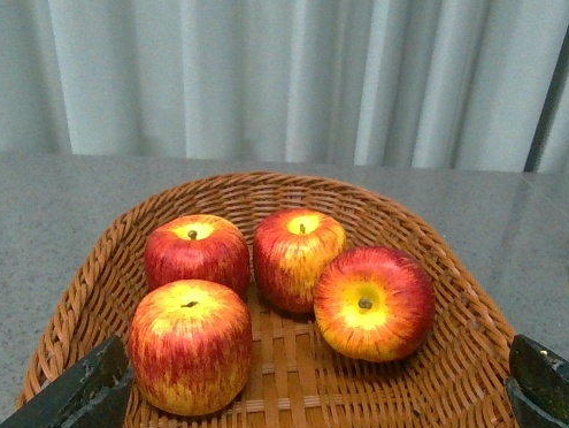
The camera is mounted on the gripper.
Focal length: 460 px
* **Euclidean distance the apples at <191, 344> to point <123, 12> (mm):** 529
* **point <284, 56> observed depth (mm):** 628
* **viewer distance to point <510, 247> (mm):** 469
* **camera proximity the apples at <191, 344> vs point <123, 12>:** apples at <191, 344>
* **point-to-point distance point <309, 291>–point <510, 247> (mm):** 266
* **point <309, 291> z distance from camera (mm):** 309
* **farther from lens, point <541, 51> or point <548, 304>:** point <541, 51>
